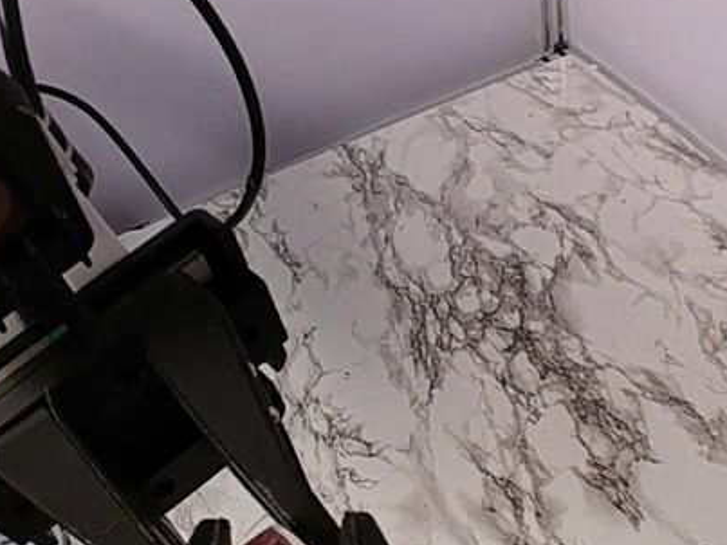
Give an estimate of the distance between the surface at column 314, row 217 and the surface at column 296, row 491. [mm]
The estimated distance from the surface at column 296, row 491 to the surface at column 314, row 217 is 575 millimetres.
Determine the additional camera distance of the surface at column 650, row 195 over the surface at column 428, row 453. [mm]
The depth gap between the surface at column 428, row 453 and the farther surface at column 650, row 195 is 127 millimetres.
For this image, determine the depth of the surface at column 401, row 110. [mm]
The camera's distance to the surface at column 401, row 110 comes out to 832 millimetres.
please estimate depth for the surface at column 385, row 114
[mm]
The depth of the surface at column 385, row 114 is 829 millimetres.
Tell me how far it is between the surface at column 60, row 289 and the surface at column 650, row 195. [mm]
The vector from the surface at column 60, row 289 to the surface at column 650, row 195 has a length of 607 millimetres.
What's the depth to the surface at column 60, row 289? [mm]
The estimated depth of the surface at column 60, row 289 from the camera is 148 millimetres.
